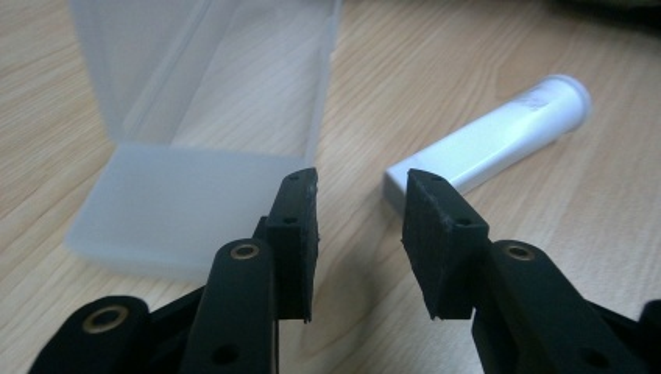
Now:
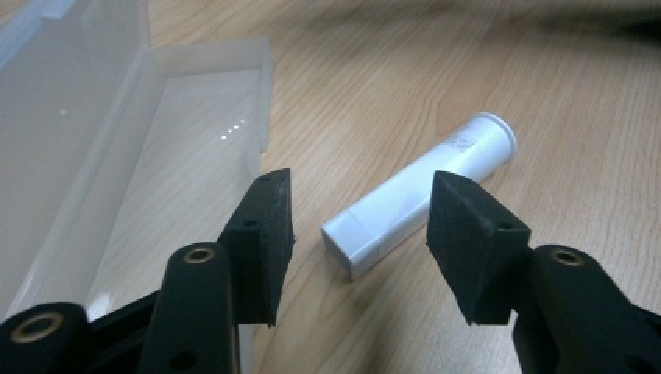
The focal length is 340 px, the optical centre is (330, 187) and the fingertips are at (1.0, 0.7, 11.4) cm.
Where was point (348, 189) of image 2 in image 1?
[405, 141]
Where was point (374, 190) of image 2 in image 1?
[431, 146]
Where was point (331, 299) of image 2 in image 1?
[386, 245]
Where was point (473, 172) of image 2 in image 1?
[540, 134]
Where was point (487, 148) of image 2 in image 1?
[556, 112]
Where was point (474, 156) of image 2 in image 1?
[543, 118]
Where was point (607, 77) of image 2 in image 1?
out of view
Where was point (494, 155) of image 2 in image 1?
[565, 119]
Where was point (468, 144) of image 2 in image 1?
[540, 103]
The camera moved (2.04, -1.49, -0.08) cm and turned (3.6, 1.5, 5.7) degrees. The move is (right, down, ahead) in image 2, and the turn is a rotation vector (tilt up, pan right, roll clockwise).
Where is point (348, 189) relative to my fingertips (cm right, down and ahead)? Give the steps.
Match in image 1: (405, 141)
Lens distortion: small
With the camera's turn undone = (405, 141) rotated by (-3.6, -1.5, -5.7) degrees = (391, 156)
Disparity in x = 391 - 348 = 43 px
Pixels from centre = 391 - 330 = 61 px
Depth = (focal length × move right - pixels from centre × move ahead) / disparity = (340 × 2.04 - 61 × (-0.08)) / 43 = (693.6 - (-4.88)) / 43 = 698.48 / 43 = 16.2 cm
Right of the camera = (x - centre x) × depth / focal length = (348 - 330) × 16.2 / 340 = 0.9 cm
Down from the camera = (y - centre y) × depth / focal length = (189 - 187) × 16.2 / 340 = 0.1 cm
From the fingertips = (right, down, depth) - fingertips = (0.9, 0.1, 16.2) - (1.0, 0.7, 11.4) = (-0.1, -0.6, 4.8) cm
If I closed now, would that point be between the fingertips? no
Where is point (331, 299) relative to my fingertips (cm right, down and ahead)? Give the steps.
Match in image 1: (386, 245)
Lens distortion: small
With the camera's turn undone = (386, 245) rotated by (-3.6, -1.5, -5.7) degrees = (384, 261)
Disparity in x = 384 - 331 = 53 px
Pixels from centre = 384 - 330 = 54 px
Depth = (focal length × move right - pixels from centre × move ahead) / disparity = (340 × 2.04 - 54 × (-0.08)) / 53 = (693.6 - (-4.32)) / 53 = 697.92 / 53 = 13.2 cm
Right of the camera = (x - centre x) × depth / focal length = (331 - 330) × 13.2 / 340 = 0.0 cm
Down from the camera = (y - centre y) × depth / focal length = (299 - 187) × 13.2 / 340 = 4.3 cm
From the fingertips = (right, down, depth) - fingertips = (0.0, 4.3, 13.2) - (1.0, 0.7, 11.4) = (-1.0, 3.6, 1.8) cm
If I closed now, would that point be between the fingertips? no
